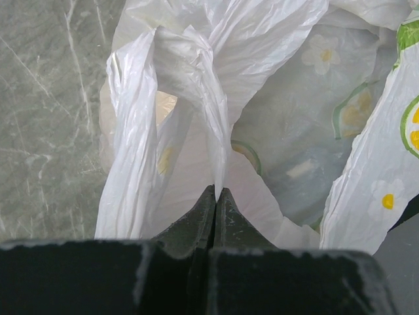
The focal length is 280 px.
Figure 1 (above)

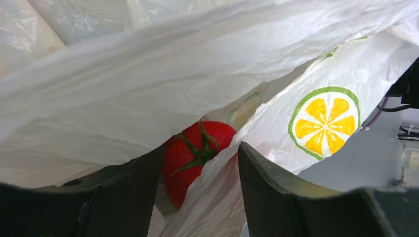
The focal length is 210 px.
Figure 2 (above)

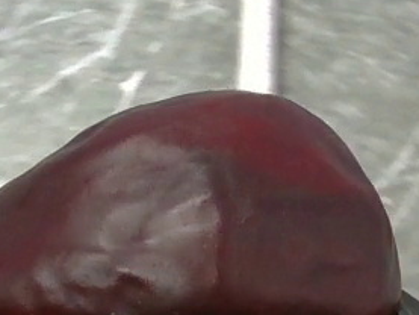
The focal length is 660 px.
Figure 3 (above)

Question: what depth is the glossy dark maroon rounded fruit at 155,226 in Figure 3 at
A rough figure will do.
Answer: 4 in

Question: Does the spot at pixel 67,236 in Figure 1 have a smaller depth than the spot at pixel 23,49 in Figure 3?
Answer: Yes

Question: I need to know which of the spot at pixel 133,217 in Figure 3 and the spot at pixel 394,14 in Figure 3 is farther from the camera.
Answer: The spot at pixel 394,14 in Figure 3

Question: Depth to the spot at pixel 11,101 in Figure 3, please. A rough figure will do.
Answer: 19 in

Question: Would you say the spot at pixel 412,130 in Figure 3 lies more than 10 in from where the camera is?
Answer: Yes

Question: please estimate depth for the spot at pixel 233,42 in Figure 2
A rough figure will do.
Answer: 6 in

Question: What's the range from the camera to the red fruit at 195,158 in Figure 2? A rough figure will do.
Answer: 7 in

